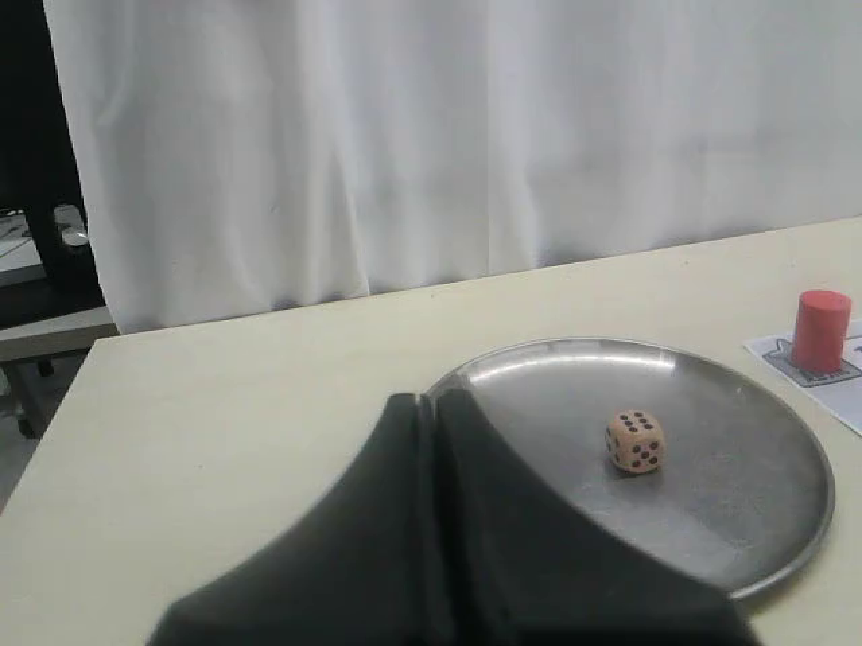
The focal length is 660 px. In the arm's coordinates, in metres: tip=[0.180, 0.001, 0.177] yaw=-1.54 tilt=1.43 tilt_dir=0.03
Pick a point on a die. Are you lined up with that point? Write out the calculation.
Die: at (633, 443)
Spot straight below the gripper: below the picture
Offset right in the picture ≈ 0.114 m
Offset up in the picture ≈ 0.219 m
Picture right, in the arm's axes = (cos(yaw), sin(yaw)) = (cos(-1.54), sin(-1.54)) = (0.031, -1.000)
Picture up, in the arm's axes = (-sin(yaw), cos(yaw)) = (1.000, 0.031)
Move = offset right × picture right + offset up × picture up = 0.114 × (0.031, -1.000) + 0.219 × (1.000, 0.031) = (0.223, -0.107) m
New position = tip + move = (0.180, 0.001) + (0.223, -0.107) = (0.403, -0.106) m
Distance to move = √(0.223² + (-0.107)²) = 0.247 m
Lined up (within 0.02 m)? 0.247 ≥ 0.02, so no
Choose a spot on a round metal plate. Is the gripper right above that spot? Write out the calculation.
Round metal plate: at (754, 505)
Spot straight below the gripper: below the picture
Offset right in the picture ≈ 0.174 m
Offset up in the picture ≈ 0.186 m
Picture right, in the arm's axes = (cos(yaw), sin(yaw)) = (cos(-1.54), sin(-1.54)) = (0.031, -1.000)
Picture up, in the arm's axes = (-sin(yaw), cos(yaw)) = (1.000, 0.031)
Move = offset right × picture right + offset up × picture up = 0.174 × (0.031, -1.000) + 0.186 × (1.000, 0.031) = (0.191, -0.168) m
New position = tip + move = (0.180, 0.001) + (0.191, -0.168) = (0.371, -0.167) m
Distance to move = √(0.191² + (-0.168)²) = 0.254 m
Lined up (within 0.02 m)? 0.254 ≥ 0.02, so no
